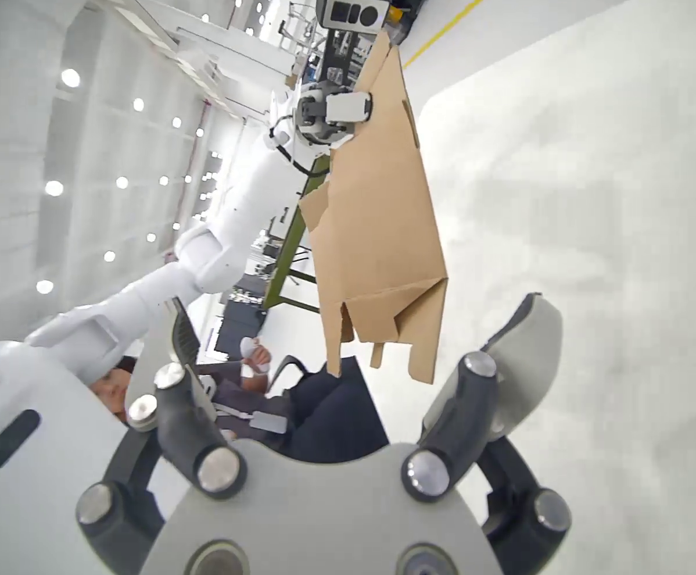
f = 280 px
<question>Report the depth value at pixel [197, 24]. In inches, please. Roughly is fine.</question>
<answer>Depth: 157 in.</answer>
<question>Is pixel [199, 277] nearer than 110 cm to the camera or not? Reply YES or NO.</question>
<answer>YES</answer>
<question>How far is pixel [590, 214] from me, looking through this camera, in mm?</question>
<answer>Depth: 239 mm.</answer>
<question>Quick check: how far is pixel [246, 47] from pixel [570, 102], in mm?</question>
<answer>It comes to 5954 mm.</answer>
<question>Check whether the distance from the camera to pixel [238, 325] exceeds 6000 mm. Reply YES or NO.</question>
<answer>NO</answer>
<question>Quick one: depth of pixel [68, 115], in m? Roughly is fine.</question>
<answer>3.37 m or so.</answer>
